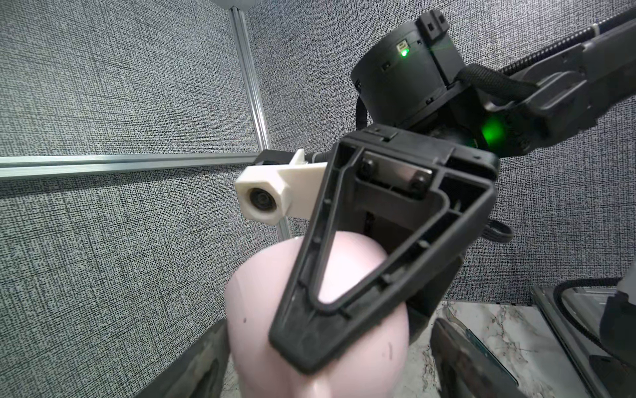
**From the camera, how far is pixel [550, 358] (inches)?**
It's about 14.5 in away.

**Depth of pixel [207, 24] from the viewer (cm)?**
65.9 cm.

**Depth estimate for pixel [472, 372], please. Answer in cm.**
Pixel [472, 372] sits about 6.7 cm away.

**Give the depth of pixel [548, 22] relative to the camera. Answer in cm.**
Around 44.9 cm.

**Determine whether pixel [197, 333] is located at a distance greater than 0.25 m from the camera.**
Yes.

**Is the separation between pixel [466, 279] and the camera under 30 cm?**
No.

